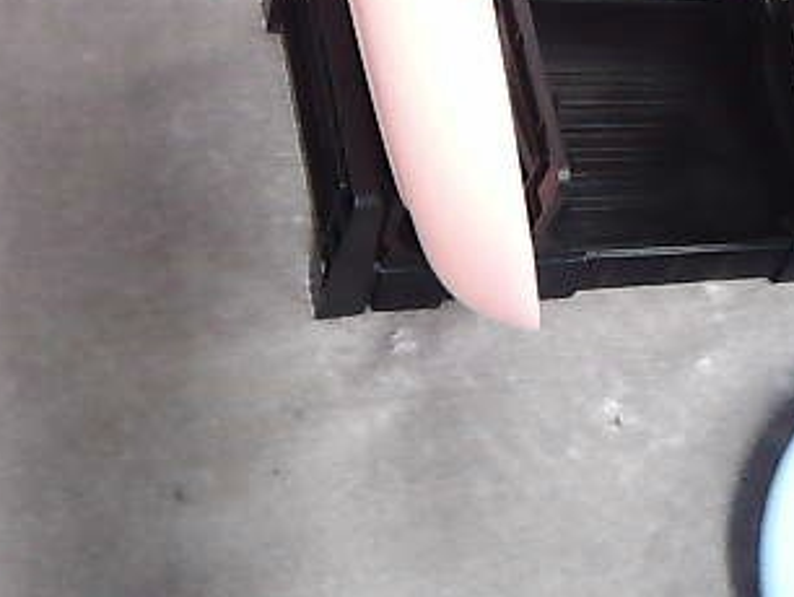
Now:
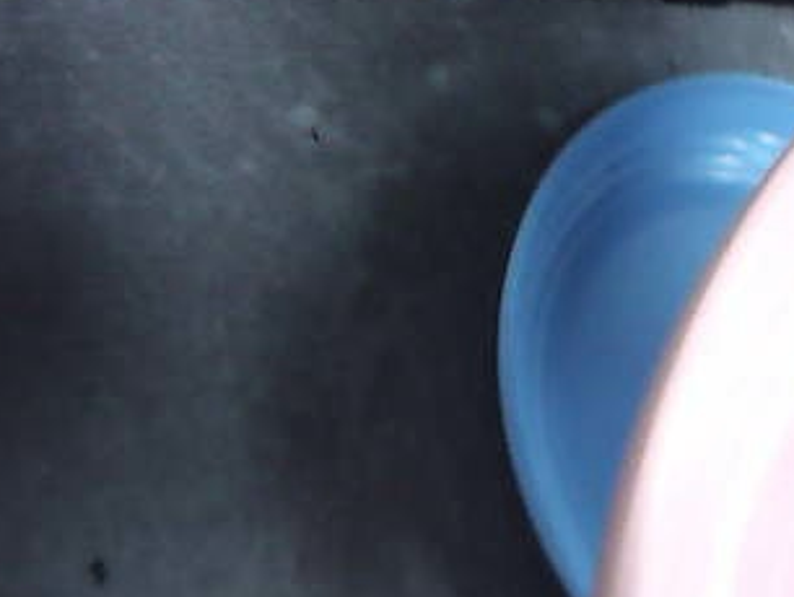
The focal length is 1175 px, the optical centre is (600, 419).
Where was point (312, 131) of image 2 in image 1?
[615, 419]
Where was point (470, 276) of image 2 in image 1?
[732, 520]
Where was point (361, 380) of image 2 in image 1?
out of view
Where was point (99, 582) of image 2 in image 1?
out of view
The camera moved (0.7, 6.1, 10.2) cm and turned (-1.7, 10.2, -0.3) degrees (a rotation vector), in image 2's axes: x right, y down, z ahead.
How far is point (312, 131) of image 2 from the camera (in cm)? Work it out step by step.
Same point in image 1: (615, 419)
Lens distortion: small
Corrected for the turn = (615, 419) rotated by (1.7, -10.2, 0.3) degrees = (404, 383)
Disparity in y = 383 - 131 = 252 px
Pixels from centre = 383 - 419 = -36 px
Depth = (focal length * move down - pixels from centre * move ahead) / disparity = (1175 * 6.1 - (-36) * 10.2) / 252 = (7167.5 - (-367.2)) / 252 = 7534.7 / 252 = 29.9 cm
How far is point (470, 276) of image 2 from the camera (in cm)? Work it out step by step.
Same point in image 1: (732, 520)
Lens distortion: small
Corrected for the turn = (732, 520) rotated by (1.7, -10.2, 0.3) degrees = (522, 485)
Disparity in y = 485 - 276 = 209 px
Pixels from centre = 485 - 419 = 66 px
Depth = (focal length * move down - pixels from centre * move ahead) / disparity = (1175 * 6.1 - 66 * 10.2) / 209 = (7167.5 - 673.2) / 209 = 6494.3 / 209 = 31.1 cm
